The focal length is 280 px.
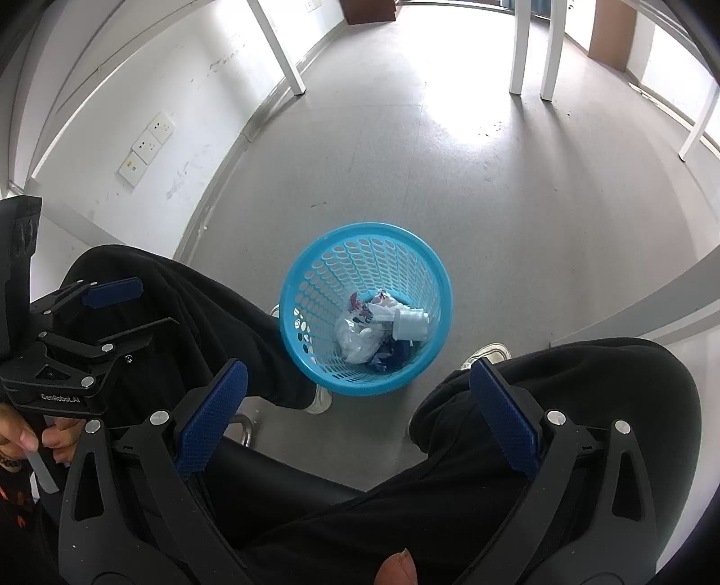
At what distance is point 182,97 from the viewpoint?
63.1 cm

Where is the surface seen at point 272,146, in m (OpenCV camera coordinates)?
(-0.341, -0.557, 0.973)

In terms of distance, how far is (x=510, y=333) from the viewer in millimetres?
556

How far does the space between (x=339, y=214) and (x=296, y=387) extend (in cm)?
49.7

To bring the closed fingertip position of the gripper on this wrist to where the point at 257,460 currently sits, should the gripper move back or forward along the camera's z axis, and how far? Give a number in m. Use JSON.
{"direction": "forward", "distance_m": 0.095}

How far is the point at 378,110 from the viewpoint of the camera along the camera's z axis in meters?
0.922

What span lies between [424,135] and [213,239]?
2.643 ft

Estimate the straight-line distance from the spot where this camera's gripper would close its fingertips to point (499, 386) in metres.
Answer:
0.066

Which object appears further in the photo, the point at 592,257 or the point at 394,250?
the point at 592,257

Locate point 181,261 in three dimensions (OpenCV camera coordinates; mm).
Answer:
(-616, -83, 821)

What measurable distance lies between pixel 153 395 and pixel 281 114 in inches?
48.99

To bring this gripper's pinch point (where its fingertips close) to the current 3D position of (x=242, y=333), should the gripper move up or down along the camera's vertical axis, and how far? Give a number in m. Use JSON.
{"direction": "down", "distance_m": 0.029}

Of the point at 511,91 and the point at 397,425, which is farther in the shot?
the point at 511,91

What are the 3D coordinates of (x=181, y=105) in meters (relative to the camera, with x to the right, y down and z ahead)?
(-0.596, -0.608, 0.641)

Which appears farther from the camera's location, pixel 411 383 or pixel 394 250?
pixel 411 383

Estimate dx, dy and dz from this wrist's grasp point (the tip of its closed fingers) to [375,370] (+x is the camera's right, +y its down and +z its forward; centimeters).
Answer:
(3.5, 13.7, 41.9)

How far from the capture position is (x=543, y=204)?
64.2 centimetres

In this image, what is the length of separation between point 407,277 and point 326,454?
443 millimetres

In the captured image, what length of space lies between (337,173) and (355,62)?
0.885 metres

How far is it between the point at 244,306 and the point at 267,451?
439mm

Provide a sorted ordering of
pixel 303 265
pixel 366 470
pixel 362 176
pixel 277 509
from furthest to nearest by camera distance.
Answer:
1. pixel 362 176
2. pixel 366 470
3. pixel 303 265
4. pixel 277 509

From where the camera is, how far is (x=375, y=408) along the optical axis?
57.3cm

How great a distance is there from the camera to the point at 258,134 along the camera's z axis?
3.391ft

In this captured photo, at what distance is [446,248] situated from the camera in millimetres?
666

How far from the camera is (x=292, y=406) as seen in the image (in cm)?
49.1

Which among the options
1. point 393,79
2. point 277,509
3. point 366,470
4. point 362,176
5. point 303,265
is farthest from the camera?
point 393,79

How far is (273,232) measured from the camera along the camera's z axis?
80.9 centimetres
